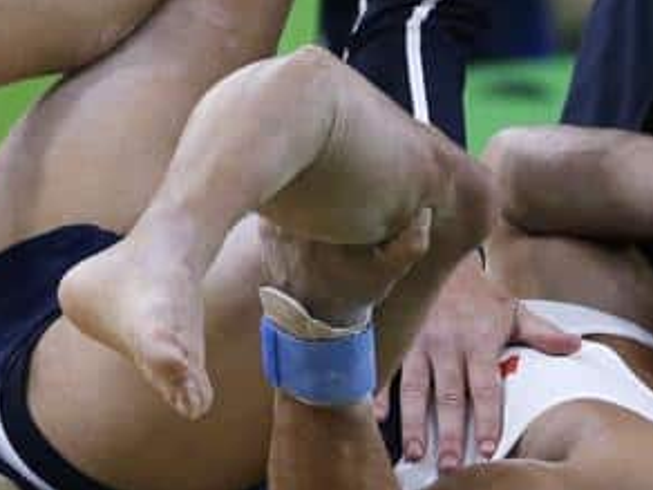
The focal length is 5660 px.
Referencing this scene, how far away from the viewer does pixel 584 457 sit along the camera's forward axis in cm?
421

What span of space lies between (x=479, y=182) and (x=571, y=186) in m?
1.39

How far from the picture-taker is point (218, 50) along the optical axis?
5.07 metres

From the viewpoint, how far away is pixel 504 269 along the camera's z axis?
5289 mm

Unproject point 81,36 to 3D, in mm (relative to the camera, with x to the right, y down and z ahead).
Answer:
(-216, -184, 4999)

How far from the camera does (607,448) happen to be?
423 cm

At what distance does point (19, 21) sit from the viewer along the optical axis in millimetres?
4894

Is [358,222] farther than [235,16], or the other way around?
[235,16]

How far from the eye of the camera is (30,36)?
4910 mm

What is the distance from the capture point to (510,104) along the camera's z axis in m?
12.9

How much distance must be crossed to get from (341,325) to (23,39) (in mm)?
1174

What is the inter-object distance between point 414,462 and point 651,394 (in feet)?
0.74

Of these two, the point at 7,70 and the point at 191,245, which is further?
the point at 7,70

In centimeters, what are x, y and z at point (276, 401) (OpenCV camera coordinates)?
(-4, 11, 396)

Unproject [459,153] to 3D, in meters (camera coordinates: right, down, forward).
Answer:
(0.09, -0.06, 3.84)

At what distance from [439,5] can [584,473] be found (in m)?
0.94

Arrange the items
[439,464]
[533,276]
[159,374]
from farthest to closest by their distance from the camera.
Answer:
[533,276] > [439,464] > [159,374]

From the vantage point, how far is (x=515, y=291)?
522 centimetres

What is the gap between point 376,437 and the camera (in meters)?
3.95

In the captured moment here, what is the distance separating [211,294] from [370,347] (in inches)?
15.5

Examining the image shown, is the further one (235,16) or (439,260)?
(235,16)

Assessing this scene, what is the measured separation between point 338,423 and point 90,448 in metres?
0.53

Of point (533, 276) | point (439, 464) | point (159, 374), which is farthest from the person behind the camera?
point (533, 276)
